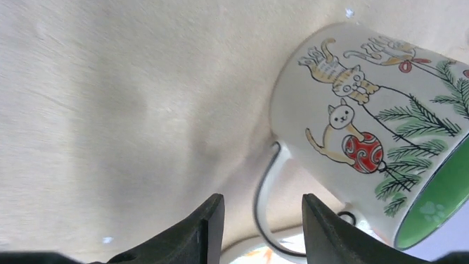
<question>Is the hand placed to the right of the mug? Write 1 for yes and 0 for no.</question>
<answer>0</answer>
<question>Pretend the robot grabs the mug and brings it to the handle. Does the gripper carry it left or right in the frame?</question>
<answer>left</answer>
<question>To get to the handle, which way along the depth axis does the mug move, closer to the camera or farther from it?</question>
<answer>farther</answer>
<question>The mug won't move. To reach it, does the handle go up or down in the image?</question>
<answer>up</answer>
